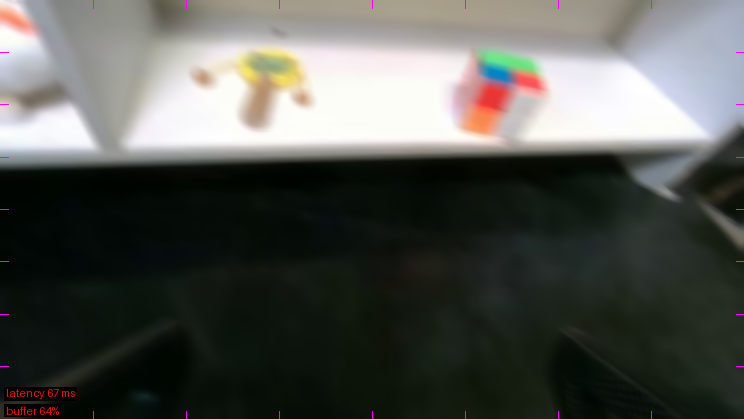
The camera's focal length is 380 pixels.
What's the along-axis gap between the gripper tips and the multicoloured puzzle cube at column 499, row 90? 21.4 centimeters
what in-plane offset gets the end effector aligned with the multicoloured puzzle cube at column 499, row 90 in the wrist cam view 9.0 centimeters to the right / 2.2 centimeters up
